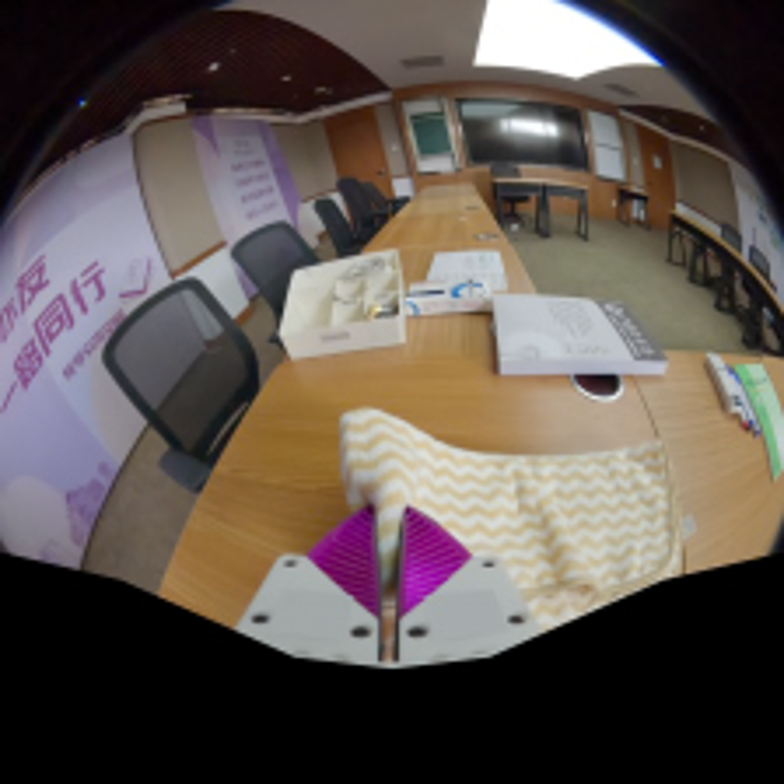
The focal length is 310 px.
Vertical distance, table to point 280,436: 0.0cm.
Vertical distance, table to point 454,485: 3.6cm.
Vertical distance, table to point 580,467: 2.1cm.
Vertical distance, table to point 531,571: 2.2cm.
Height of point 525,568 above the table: 2.3cm.
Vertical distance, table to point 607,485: 1.5cm.
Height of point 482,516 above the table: 2.7cm.
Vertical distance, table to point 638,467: 2.0cm.
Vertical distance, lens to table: 27.9cm.
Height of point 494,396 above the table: 0.0cm.
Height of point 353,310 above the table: 5.4cm.
